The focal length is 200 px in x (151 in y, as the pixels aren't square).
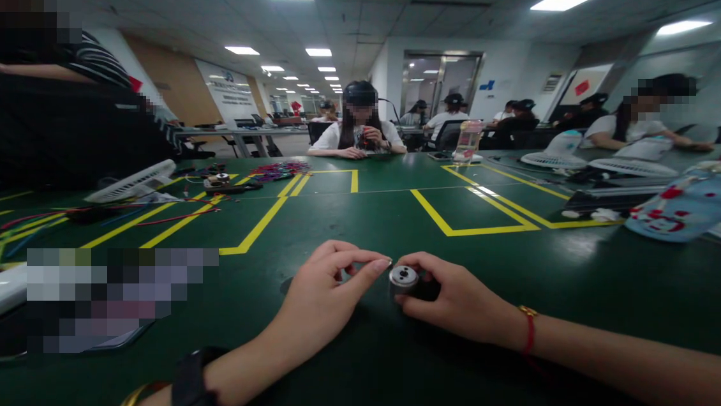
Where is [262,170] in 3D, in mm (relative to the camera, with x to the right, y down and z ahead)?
(-382, -167, 822)

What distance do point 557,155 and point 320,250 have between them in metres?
1.025

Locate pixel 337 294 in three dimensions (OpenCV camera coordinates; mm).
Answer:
(-19, 101, 162)

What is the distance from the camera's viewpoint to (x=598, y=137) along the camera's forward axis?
122.2 centimetres

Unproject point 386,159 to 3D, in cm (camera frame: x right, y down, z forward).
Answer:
(13.8, -29.6, 102.1)

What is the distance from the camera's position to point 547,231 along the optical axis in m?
0.351

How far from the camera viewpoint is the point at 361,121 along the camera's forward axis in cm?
111.5

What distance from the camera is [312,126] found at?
2.317 meters

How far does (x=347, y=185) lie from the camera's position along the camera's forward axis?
2.100 ft

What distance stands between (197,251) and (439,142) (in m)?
2.541

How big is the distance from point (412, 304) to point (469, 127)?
0.811 metres

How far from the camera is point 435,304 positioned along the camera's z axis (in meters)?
0.178

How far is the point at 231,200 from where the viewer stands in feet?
1.878

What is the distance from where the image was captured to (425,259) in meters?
0.209

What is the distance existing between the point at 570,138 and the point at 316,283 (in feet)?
3.542

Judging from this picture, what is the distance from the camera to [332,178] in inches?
28.30
